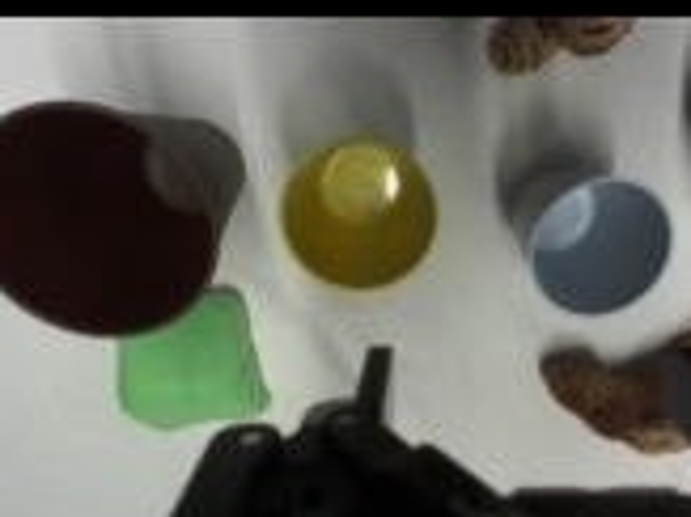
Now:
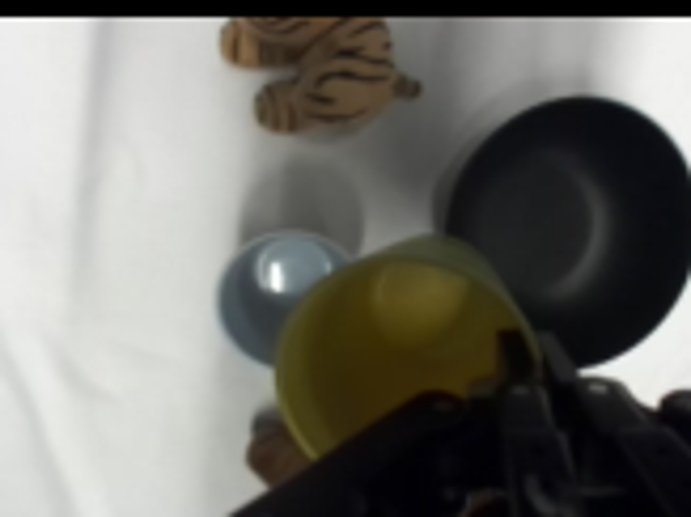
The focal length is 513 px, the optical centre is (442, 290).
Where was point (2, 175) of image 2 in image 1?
hidden
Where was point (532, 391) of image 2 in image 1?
on the gripper
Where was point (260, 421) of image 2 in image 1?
[546, 358]
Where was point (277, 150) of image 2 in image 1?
[517, 94]
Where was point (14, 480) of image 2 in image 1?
hidden
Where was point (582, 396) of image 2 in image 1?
on the gripper
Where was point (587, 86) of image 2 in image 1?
out of view
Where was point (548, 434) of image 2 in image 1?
on the gripper
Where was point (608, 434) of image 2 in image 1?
on the gripper
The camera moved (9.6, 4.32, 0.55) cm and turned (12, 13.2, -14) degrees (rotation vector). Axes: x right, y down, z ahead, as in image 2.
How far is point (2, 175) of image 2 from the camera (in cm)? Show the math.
In image 1: hidden, so can't triangulate
Depth by eye ≈ 29.4 cm
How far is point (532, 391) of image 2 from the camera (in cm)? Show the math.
In image 1: it moves with the camera, so can't triangulate
Depth by eye ≈ 11.1 cm
